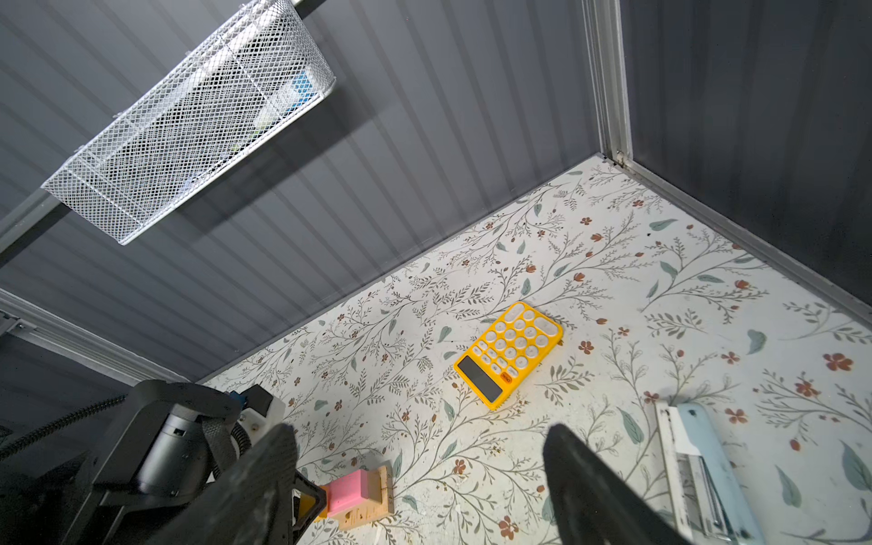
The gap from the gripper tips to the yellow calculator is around 0.357 m.
